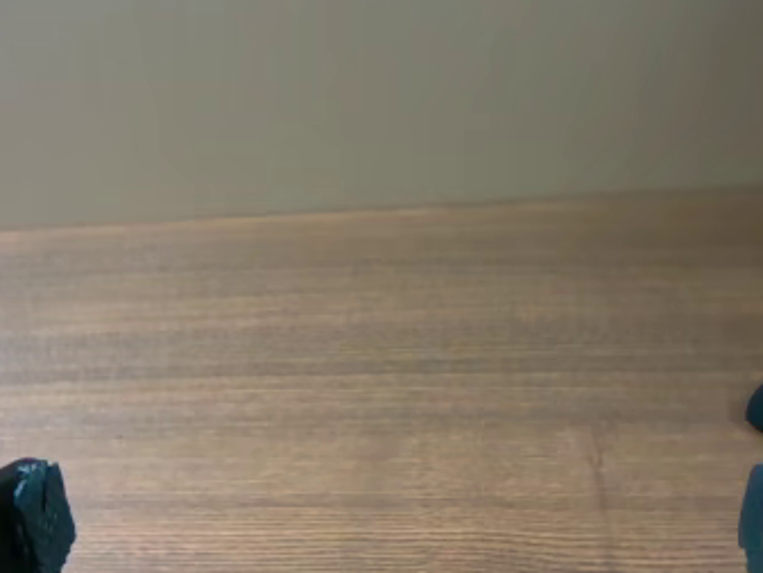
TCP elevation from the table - 189 millimetres
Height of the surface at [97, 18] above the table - 178 millimetres
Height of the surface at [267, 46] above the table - 146 millimetres
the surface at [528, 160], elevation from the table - 36 millimetres
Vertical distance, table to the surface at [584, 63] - 115 millimetres
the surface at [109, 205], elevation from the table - 18 millimetres
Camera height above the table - 261 millimetres
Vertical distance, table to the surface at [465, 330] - 0 millimetres
